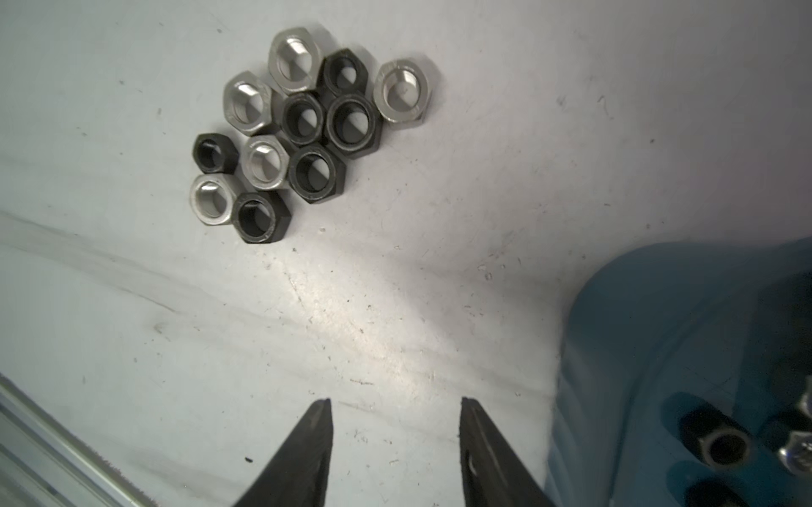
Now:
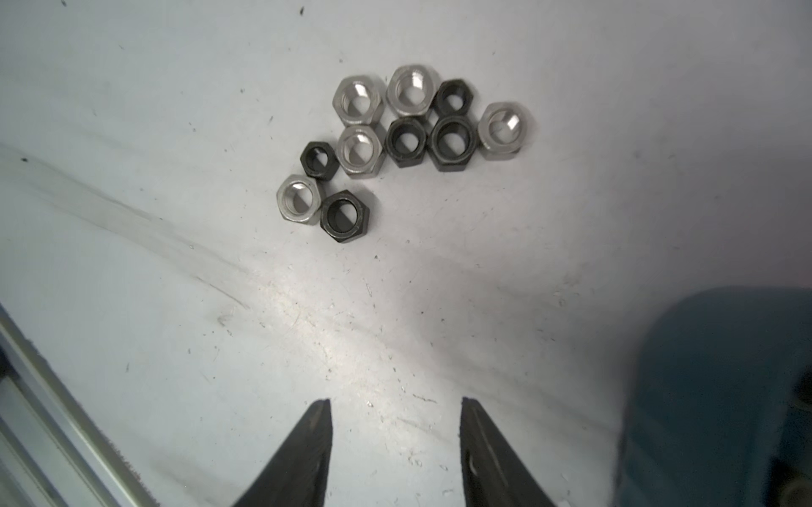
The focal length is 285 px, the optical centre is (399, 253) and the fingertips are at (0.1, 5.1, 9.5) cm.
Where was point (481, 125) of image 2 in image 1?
[376, 93]
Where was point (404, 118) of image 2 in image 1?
[296, 94]
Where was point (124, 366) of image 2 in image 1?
[80, 378]
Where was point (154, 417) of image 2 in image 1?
[119, 420]
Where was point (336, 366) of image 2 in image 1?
[273, 361]
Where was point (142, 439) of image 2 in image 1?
[113, 440]
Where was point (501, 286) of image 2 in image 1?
[424, 266]
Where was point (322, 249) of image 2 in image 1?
[239, 248]
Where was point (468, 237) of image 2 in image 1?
[385, 218]
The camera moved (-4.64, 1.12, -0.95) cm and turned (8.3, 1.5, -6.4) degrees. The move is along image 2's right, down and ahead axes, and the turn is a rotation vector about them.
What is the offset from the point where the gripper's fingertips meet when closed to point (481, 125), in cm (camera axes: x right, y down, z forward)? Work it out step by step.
Match in image 1: (376, 93)
Lens distortion: small
Corrected for the turn = (376, 93) rotated by (-8.3, -1.5, 6.4) degrees = (385, 141)
Parallax in x = 385 - 481 = -96 px
Pixels from centre = 385 - 399 = -14 px
Depth = (focal length * move right - pixels from centre * move ahead) / parallax = (285 * (-4.64) - (-14) * (-0.95)) / (-96) = (-1322.4 - 13.3) / (-96) = -1335.7 / (-96) = 13.9 cm
Right of the camera ≈ 4.0 cm
Down from the camera ≈ -5.9 cm
Offset = (right, down, depth) - fingertips = (4.0, -5.9, 13.9) - (0.1, 5.1, 9.5) = (3.9, -11.0, 4.4) cm
Would the fingertips close on that exact spot? no
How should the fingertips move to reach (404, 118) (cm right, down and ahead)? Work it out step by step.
Match in image 1: (296, 94)
Lens distortion: small
Corrected for the turn = (296, 94) rotated by (-8.3, -1.5, 6.4) degrees = (310, 133)
Parallax in x = 310 - 404 = -94 px
Pixels from centre = 310 - 399 = -89 px
Depth = (focal length * move right - pixels from centre * move ahead) / parallax = (285 * (-4.64) - (-89) * (-0.95)) / (-94) = (-1322.4 - 84.55) / (-94) = -1406.95 / (-94) = 15.0 cm
Right of the camera ≈ 0.2 cm
Down from the camera ≈ -6.6 cm
Offset = (right, down, depth) - fingertips = (0.2, -6.6, 15.0) - (0.1, 5.1, 9.5) = (0.1, -11.7, 5.5) cm
Would the fingertips close on that exact spot? no
